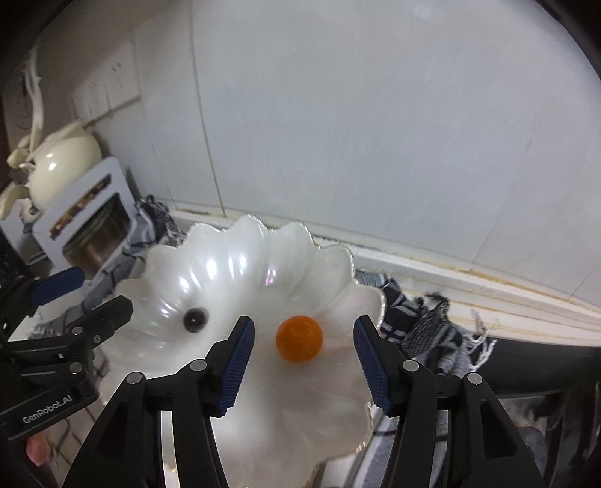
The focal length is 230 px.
How far away does the spot at pixel (293, 428) sit from the point where this was shot?
Options: 4.6 centimetres | 2.4 centimetres | 16.6 centimetres | 8.7 centimetres
16.6 centimetres
i need the depth for the spot at pixel (352, 249)
Options: 27.9 centimetres | 44.7 centimetres | 17.4 centimetres
27.9 centimetres
Tell me how far it is between the spot at pixel (359, 64) and the spot at pixel (409, 367).
Options: 4.7 centimetres | 20.7 centimetres | 9.9 centimetres | 2.3 centimetres
20.7 centimetres
Estimate the distance from the camera to the spot at pixel (283, 211).
Options: 53.4 centimetres | 28.0 centimetres
28.0 centimetres
From where this photo was taken, how far away is the spot at pixel (359, 64)?
Options: 13.4 centimetres | 7.6 centimetres
13.4 centimetres
